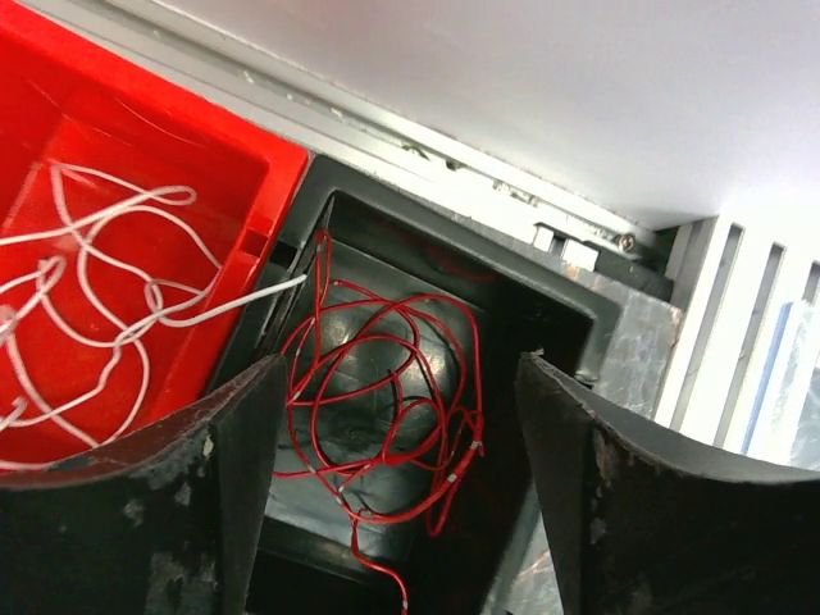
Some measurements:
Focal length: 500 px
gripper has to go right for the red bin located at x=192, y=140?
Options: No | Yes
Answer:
No
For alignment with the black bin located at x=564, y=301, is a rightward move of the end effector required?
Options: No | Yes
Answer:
Yes
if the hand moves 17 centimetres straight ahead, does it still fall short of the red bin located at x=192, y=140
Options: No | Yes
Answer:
No
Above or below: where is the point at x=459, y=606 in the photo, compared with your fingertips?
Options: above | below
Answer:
below
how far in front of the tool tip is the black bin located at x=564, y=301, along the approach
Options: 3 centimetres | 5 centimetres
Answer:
3 centimetres
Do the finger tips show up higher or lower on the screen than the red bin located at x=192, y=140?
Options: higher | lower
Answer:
lower
